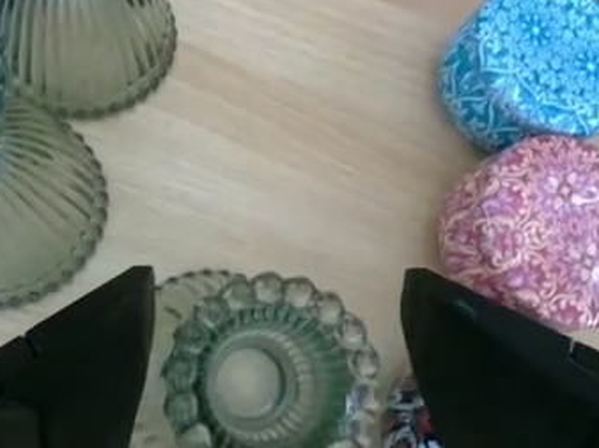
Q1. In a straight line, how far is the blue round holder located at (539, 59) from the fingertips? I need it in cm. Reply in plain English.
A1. It measures 14.3 centimetres.

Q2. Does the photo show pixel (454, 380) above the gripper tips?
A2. No.

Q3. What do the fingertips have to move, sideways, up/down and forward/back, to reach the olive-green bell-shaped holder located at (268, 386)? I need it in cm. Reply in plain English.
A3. About 0.2 centimetres left, 1.4 centimetres down and 1.0 centimetres back.

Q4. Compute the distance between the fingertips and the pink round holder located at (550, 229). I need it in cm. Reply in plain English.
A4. 11.1 centimetres in a straight line.

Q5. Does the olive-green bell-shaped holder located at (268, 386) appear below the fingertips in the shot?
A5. Yes.

